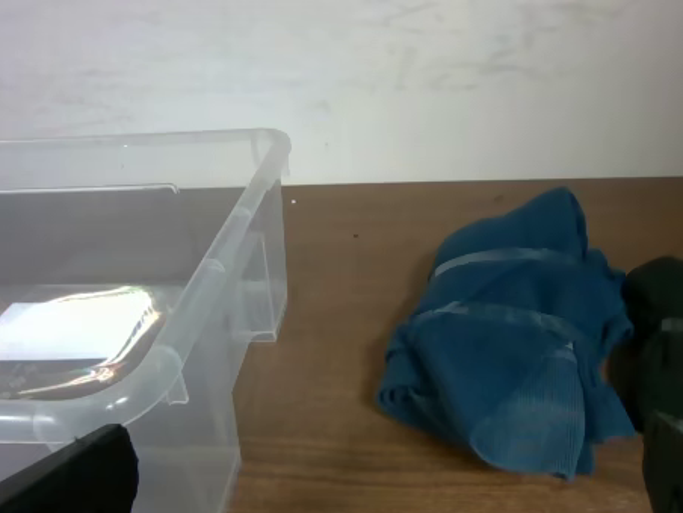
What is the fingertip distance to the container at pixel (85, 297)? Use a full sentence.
Distance from the claw tips to the container at pixel (85, 297) is estimated at 41.2 cm.
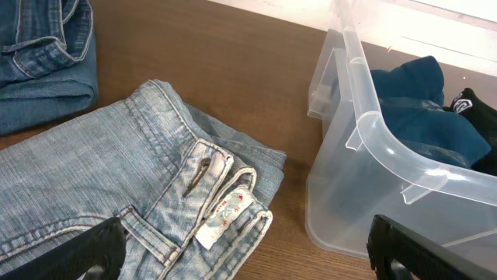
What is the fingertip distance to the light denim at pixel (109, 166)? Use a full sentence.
Distance from the claw tips to the light denim at pixel (109, 166) is estimated at 14.2 cm.
